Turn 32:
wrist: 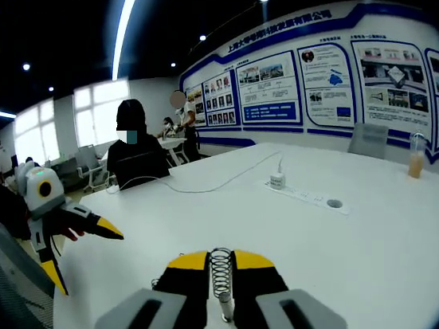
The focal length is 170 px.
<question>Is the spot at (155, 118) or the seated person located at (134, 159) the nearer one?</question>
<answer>seated person located at (134, 159)</answer>
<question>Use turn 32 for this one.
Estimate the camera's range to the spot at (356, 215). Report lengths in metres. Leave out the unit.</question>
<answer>0.25</answer>
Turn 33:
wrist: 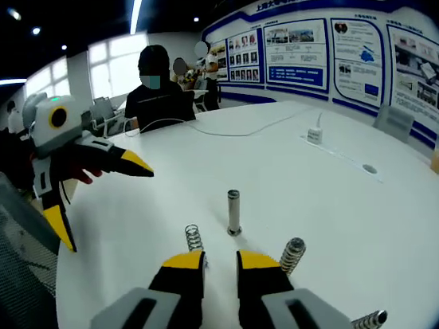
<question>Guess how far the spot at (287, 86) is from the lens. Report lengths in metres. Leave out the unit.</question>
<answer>2.29</answer>
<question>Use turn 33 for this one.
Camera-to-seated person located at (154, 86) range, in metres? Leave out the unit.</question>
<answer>0.80</answer>
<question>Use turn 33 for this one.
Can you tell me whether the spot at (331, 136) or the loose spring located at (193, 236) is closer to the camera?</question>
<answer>loose spring located at (193, 236)</answer>
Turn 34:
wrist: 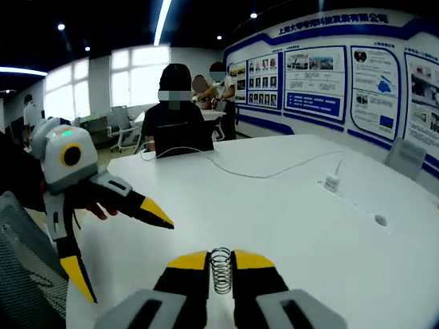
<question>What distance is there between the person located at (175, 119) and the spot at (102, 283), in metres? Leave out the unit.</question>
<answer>0.87</answer>
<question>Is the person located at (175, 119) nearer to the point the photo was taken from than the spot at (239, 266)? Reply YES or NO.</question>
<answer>NO</answer>
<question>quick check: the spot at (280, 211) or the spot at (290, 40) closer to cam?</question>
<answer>spot at (280, 211)</answer>
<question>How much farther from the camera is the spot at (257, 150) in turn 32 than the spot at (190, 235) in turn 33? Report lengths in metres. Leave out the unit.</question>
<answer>0.79</answer>
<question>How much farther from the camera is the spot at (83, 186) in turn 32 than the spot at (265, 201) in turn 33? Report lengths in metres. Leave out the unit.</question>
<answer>2.68</answer>
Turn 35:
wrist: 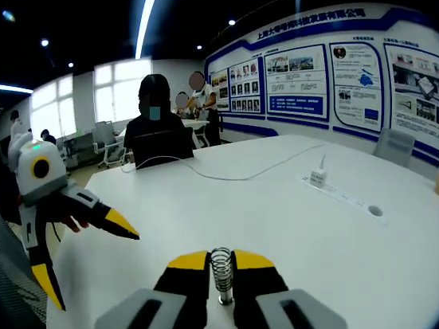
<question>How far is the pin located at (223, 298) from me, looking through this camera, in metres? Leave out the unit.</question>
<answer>0.13</answer>
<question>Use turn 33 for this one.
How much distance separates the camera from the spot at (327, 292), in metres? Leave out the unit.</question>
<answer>0.10</answer>
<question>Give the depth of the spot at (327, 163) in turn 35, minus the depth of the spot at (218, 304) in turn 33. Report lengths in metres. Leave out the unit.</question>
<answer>0.41</answer>
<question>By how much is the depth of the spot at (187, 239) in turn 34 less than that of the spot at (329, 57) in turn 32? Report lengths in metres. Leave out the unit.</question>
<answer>1.14</answer>
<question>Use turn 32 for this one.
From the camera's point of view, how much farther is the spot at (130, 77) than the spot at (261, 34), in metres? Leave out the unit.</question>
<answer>1.77</answer>
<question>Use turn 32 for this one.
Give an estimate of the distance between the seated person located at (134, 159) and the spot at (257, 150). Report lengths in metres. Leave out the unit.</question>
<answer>0.67</answer>
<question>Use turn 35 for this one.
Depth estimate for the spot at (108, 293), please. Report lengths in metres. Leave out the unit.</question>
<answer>0.13</answer>
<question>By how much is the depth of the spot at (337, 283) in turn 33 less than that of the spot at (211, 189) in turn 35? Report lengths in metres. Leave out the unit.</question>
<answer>0.29</answer>
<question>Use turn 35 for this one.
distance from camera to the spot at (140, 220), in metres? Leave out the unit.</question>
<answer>0.28</answer>
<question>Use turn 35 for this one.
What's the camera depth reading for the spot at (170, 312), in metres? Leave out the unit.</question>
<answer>0.04</answer>
